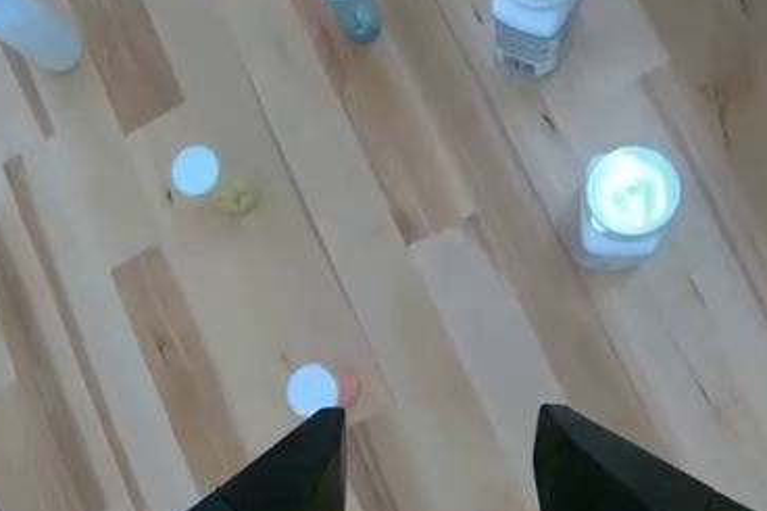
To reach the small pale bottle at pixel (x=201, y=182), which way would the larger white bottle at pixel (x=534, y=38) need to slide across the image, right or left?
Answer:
left
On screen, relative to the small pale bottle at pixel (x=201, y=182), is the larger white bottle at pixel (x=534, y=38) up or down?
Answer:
up
